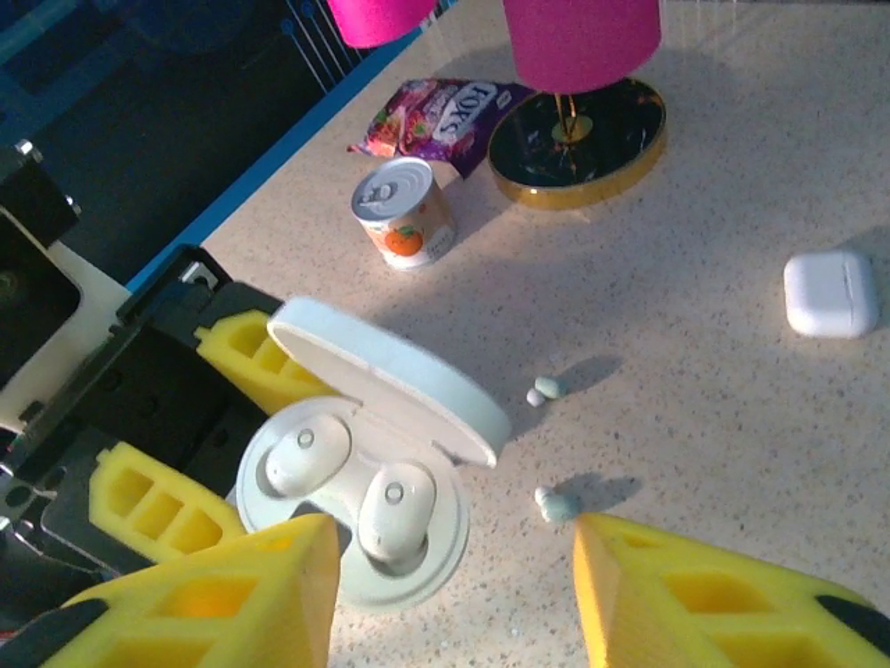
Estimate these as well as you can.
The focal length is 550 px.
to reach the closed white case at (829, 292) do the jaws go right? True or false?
true
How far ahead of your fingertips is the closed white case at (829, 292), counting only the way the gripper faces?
22.6 centimeters
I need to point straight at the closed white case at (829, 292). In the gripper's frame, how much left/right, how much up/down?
22.0 centimeters to the right, 4.2 centimeters down
